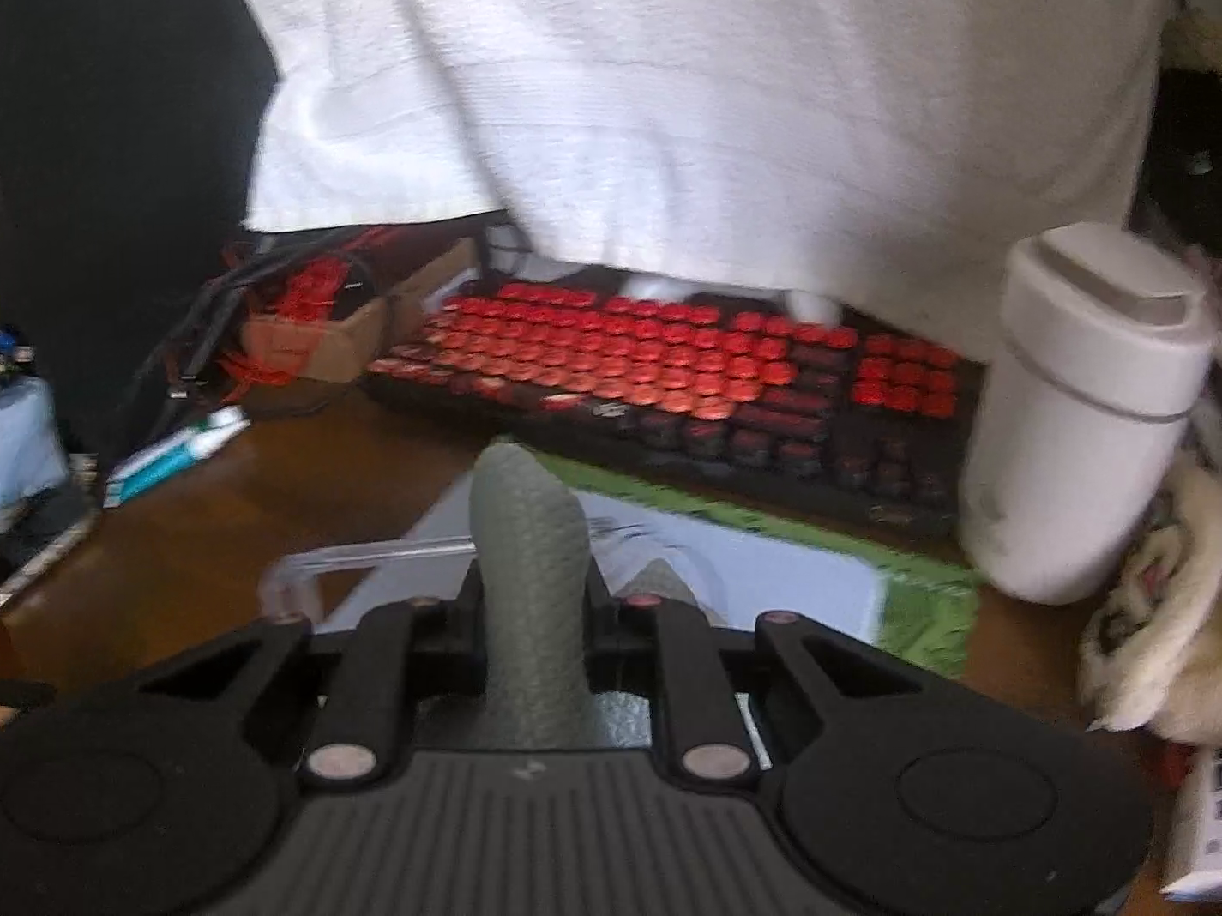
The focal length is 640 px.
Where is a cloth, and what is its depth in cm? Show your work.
Position in the image: (528, 514)
Edge pixels: (484, 596), (585, 594)
Span in pixels = √((585 − 484)² + (596 − 594)²) = 101 px
True span ≈ 1.7 cm
Depth = focal length × true span / span in pixels = 640 × 1.7 / 101 = 10.8 cm
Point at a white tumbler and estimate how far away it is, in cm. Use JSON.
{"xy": [1077, 419], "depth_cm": 15.4}
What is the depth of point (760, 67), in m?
0.296
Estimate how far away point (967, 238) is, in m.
0.298
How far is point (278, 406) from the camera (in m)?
0.426
